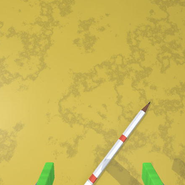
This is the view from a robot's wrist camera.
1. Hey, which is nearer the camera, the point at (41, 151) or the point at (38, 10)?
The point at (41, 151)
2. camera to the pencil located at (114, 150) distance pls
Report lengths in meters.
0.200 m
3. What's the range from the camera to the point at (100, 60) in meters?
0.237 m
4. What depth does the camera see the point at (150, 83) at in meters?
0.236 m
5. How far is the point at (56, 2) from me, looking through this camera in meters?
0.255 m
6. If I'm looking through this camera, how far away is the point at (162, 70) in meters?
0.244 m
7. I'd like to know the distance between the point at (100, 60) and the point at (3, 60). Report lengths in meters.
0.144 m
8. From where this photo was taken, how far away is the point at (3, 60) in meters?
0.221 m
